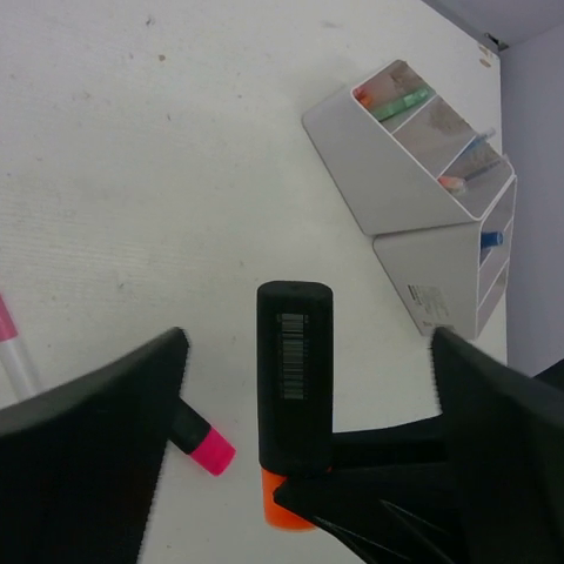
How far must the fingertips go to be at the organizer at pixel (385, 167)?
A: 307 mm
B: 659 mm
Answer:
A
How far must the fingertips go to be at the black-and-orange marker at pixel (294, 310)?
A: 18 mm
B: 38 mm
Answer:
A
How far must the fingertips go to be at the pink pen at pixel (18, 363)?
A: 1055 mm
B: 489 mm
C: 2279 mm
D: 226 mm
Answer:
D
